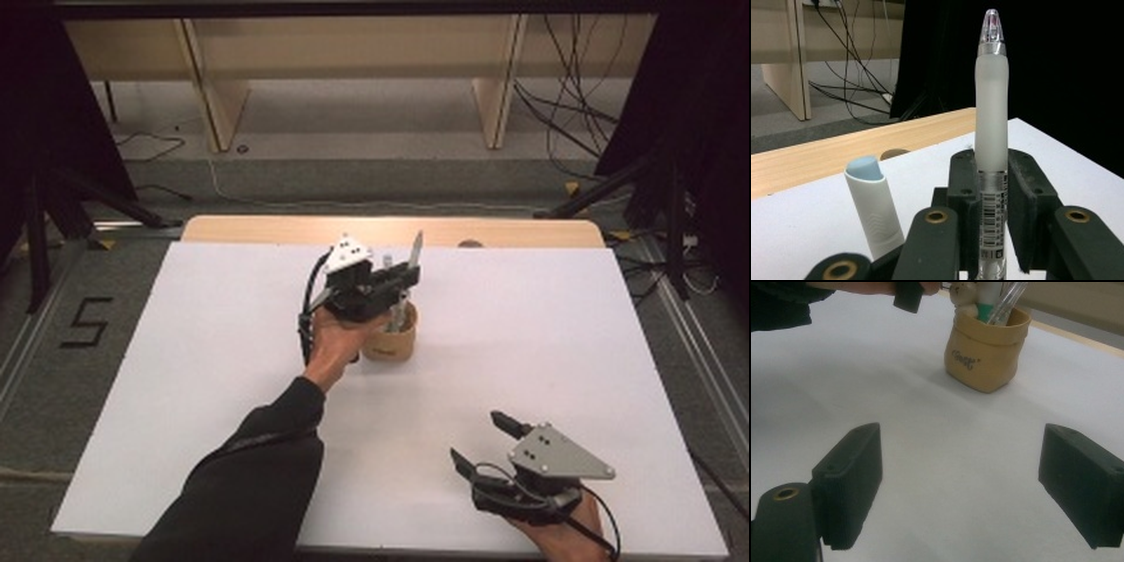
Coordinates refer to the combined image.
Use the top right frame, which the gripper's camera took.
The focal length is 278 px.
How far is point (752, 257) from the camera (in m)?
0.203
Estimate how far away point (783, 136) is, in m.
1.454
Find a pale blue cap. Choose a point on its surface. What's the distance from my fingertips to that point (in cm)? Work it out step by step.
Where the fingertips would meet: pixel (990, 172), depth ≈ 11.4 cm
Pale blue cap: pixel (865, 169), depth ≈ 9.3 cm
Forward = object depth - fingertip depth = 9.3 - 11.4 = -2.1 cm
Right of the fingertips ≈ -4.3 cm
Down from the fingertips ≈ -0.2 cm
Straight-line distance = √(forward² + right² + down²) = √((-2.1)² + (-4.3)² + (-0.2)²) = 4.8 cm
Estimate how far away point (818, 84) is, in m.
1.990
